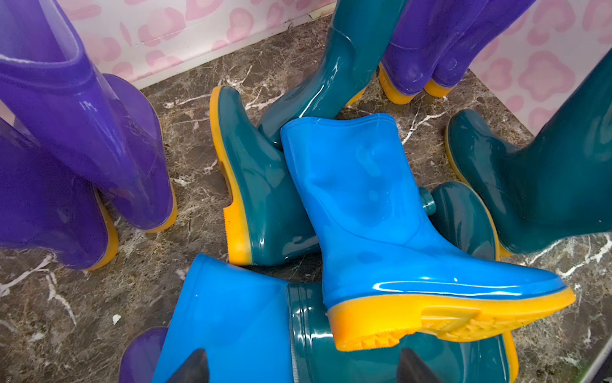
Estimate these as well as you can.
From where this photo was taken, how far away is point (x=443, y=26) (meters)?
0.402 m.
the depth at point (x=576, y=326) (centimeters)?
42.3 cm.
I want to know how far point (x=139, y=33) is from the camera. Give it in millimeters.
438 mm.
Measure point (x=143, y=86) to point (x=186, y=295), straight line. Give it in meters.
0.347 m.
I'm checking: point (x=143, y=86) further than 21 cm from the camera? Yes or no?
Yes.
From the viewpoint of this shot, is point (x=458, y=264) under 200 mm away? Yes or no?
No.
